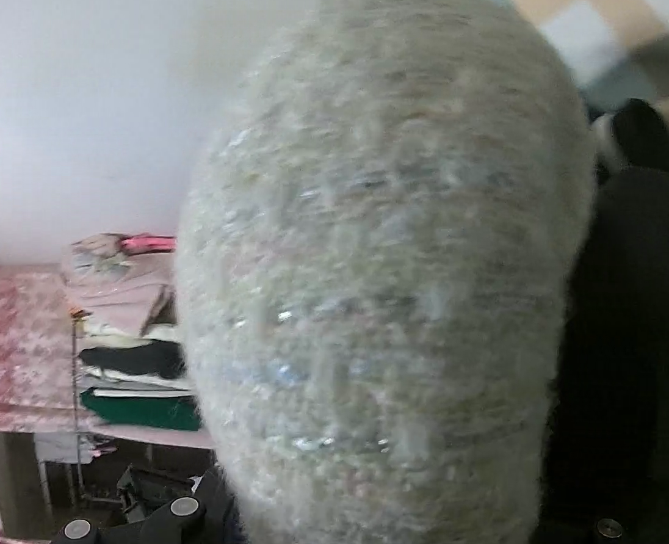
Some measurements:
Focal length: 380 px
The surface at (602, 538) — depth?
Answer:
4.9 cm
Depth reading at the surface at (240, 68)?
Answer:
68.9 cm
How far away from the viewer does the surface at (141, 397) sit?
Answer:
174.6 cm
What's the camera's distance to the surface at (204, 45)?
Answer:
61.0 cm
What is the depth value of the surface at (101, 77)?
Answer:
63.6 cm
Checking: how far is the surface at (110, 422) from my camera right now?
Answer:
167.6 cm
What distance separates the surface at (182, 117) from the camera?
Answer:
84.5 cm
